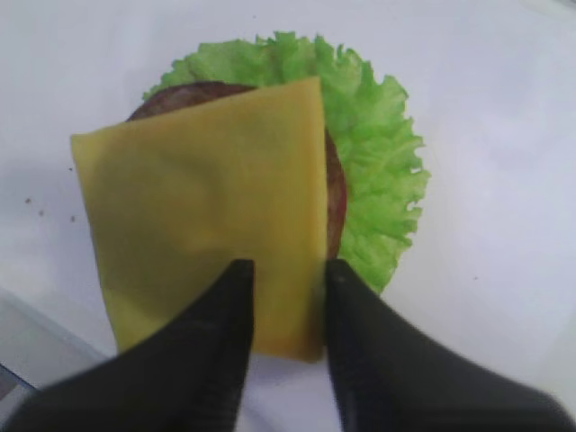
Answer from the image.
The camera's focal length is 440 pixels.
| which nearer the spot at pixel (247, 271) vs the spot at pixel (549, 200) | spot at pixel (247, 271) |
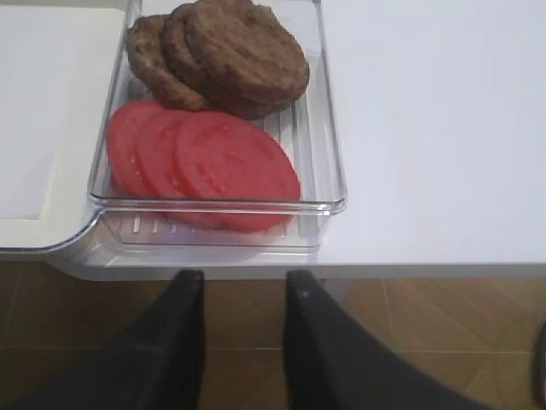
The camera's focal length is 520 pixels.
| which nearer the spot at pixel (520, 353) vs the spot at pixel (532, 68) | spot at pixel (532, 68) |
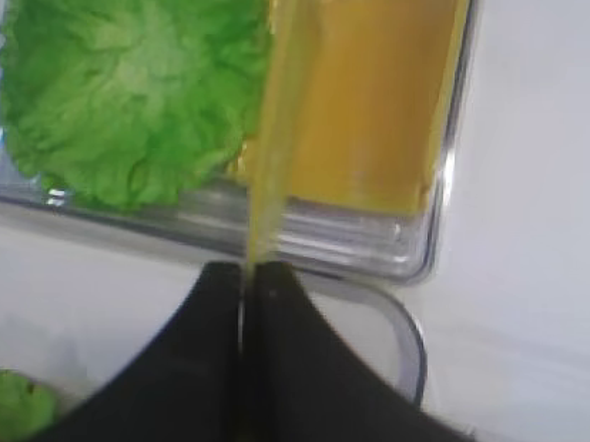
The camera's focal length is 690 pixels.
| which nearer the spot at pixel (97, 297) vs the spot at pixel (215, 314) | spot at pixel (215, 314) |
